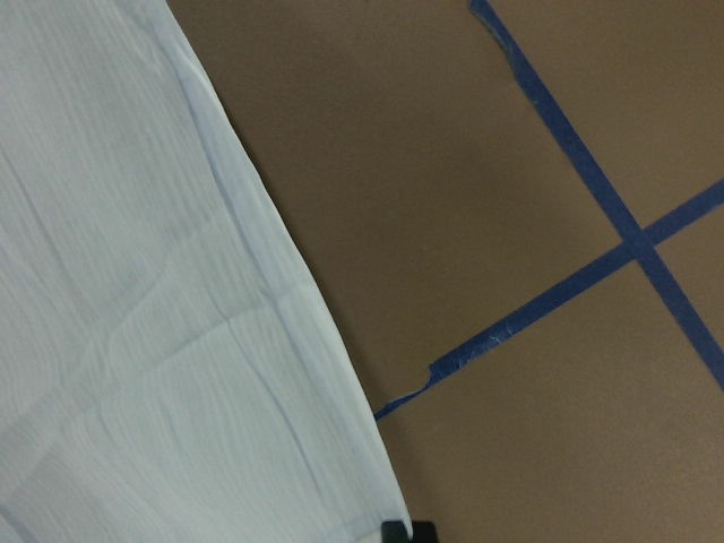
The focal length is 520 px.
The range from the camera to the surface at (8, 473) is 29.3 cm.
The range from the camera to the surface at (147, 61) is 27.5 cm.
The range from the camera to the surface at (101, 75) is 27.8 cm.
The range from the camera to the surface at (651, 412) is 25.5 cm.
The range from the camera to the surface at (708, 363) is 25.0 cm.
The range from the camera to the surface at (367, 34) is 26.3 cm.
